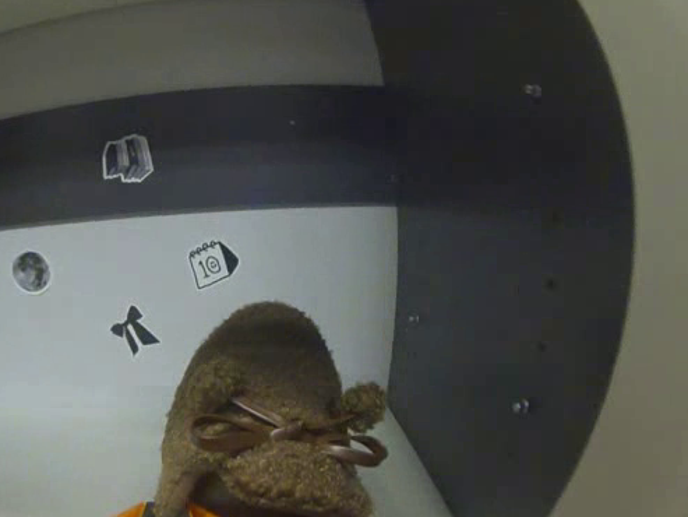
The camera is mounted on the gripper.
Roughly how far is the spot at pixel x=334, y=295 from the spot at pixel x=316, y=111 in the actual scene (millimetres)? -> Around 181 millimetres.
Is the spot at pixel x=316, y=111 less than 240 millimetres out from the lens? -> No.
How distant is the spot at pixel x=240, y=9 from the spot at pixel x=233, y=242 (millimetres)? -> Around 247 millimetres.
